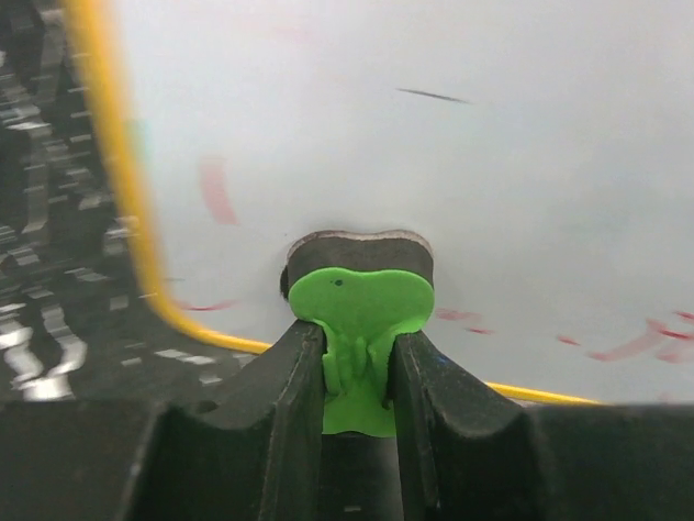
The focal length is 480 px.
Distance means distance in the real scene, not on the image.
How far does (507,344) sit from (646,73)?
92mm

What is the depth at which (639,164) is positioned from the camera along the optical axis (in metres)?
0.115

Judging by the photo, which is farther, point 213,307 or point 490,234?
point 213,307

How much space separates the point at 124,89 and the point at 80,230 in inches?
3.46

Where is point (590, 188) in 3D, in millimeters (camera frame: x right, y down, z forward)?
(64, -19, 121)

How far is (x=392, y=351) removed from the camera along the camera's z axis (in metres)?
0.123

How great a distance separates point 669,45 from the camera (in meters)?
0.097

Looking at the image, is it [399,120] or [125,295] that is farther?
[125,295]

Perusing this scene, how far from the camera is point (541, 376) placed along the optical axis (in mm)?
170

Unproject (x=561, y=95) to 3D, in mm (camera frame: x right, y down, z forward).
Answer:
(49, -38, 106)

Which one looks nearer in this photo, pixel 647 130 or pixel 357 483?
pixel 647 130

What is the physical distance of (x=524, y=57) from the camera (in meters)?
0.102

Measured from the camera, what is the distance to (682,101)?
0.104 m

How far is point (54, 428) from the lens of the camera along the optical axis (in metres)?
0.033

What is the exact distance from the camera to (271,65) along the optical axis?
10.6 centimetres

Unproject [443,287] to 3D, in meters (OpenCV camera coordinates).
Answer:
(0.030, 0.008, 0.146)

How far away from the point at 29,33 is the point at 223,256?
0.145m

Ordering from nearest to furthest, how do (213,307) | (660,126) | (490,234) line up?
(660,126), (490,234), (213,307)

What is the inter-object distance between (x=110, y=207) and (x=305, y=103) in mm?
109

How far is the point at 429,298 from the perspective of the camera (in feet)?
0.415

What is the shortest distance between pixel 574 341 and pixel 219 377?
0.409ft

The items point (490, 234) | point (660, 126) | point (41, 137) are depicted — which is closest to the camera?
point (660, 126)

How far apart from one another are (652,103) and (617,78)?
11 mm
